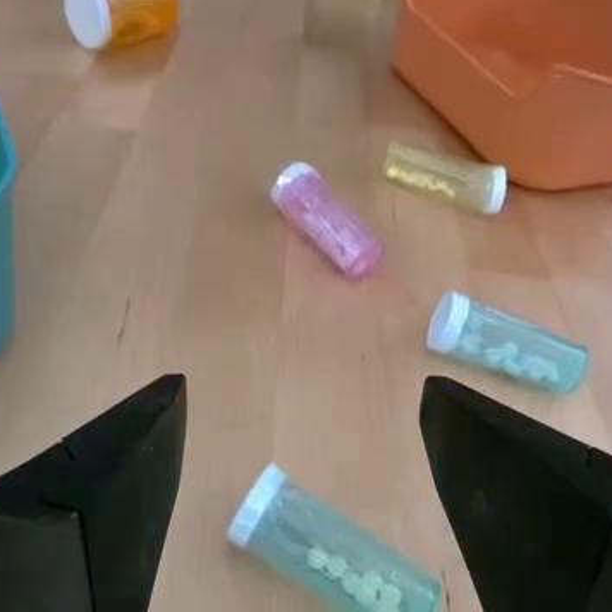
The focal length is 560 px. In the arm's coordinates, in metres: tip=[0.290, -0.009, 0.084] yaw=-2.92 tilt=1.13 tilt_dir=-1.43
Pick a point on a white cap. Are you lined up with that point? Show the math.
White cap: at (270, 482)
Where the gripper would land if lowered straight down: (235, 581)
Gap right in the picture ≈ 0.008 m
Gap up in the picture ≈ 0.023 m
Picture right, in the arm's axes = (cos(yaw), sin(yaw)) = (cos(-2.92), sin(-2.92)) = (-0.976, -0.220)
Picture up, in the arm's axes = (-sin(yaw), cos(yaw)) = (0.220, -0.976)
Move = gap right × picture right + gap up × picture up = 0.008 × (-0.976, -0.220) + 0.023 × (0.220, -0.976) = (-0.003, -0.024) m
Goal = tip + move = (0.290, -0.009) + (-0.003, -0.024) = (0.287, -0.033) m
Distance to move = √((-0.003)² + (-0.024)²) = 0.024 m
Lined up (within 0.02 m)? 0.024 ≥ 0.02, so no
